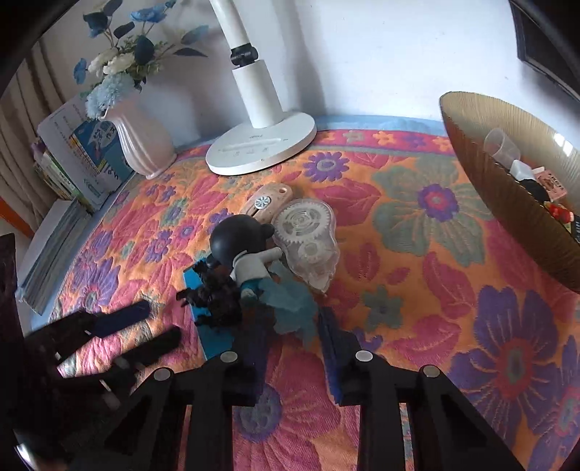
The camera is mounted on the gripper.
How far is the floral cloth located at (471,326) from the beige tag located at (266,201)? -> Around 7.1in, point to point.
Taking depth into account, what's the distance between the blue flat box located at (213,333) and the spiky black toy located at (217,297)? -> approx 1.0in
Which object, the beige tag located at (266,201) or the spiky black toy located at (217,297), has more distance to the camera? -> It would be the beige tag.
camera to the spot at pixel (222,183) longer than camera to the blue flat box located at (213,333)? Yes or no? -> yes
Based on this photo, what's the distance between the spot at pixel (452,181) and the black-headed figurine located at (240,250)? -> Estimated: 7.8in.
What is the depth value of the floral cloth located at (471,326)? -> Close to 3.9in.
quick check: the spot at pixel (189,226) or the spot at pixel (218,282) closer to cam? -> It's the spot at pixel (218,282).
